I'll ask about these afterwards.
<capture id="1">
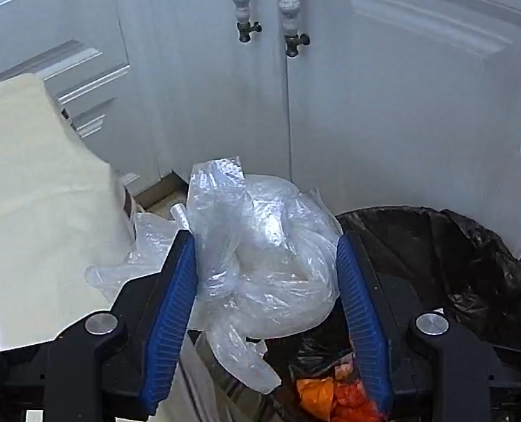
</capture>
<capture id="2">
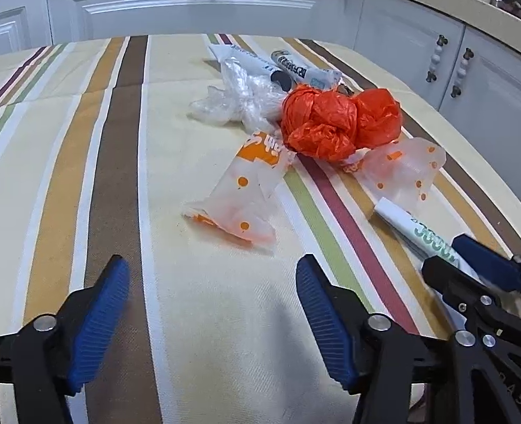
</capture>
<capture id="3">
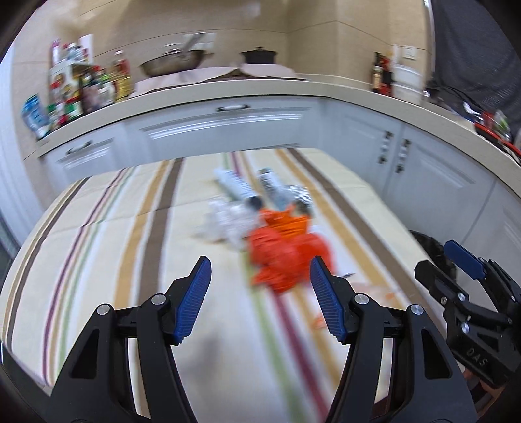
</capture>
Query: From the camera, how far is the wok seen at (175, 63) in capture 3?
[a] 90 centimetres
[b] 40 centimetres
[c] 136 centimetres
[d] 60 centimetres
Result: d
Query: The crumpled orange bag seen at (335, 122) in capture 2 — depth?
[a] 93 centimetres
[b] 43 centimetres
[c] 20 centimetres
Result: c
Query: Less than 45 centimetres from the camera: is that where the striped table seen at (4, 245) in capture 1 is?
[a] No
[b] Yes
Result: b
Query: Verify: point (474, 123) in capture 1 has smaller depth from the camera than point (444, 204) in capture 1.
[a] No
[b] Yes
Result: b
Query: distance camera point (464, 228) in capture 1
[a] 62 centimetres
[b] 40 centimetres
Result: b
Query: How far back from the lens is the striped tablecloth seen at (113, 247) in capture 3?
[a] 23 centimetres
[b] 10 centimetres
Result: a
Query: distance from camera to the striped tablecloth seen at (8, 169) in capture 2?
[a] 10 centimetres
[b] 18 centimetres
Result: b
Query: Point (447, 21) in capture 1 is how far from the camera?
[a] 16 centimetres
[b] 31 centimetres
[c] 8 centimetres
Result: b
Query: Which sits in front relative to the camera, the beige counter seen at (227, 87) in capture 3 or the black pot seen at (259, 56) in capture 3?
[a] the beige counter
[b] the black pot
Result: a
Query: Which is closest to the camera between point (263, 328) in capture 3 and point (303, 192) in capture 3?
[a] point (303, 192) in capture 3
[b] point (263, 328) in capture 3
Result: b
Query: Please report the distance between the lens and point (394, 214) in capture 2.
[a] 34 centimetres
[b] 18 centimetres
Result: b
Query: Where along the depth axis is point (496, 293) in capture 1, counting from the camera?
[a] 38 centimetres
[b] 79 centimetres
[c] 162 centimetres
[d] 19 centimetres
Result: a
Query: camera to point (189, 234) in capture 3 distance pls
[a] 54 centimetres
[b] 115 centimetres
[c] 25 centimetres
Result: c
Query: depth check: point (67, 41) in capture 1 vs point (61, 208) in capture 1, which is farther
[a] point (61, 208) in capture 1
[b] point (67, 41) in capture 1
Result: b
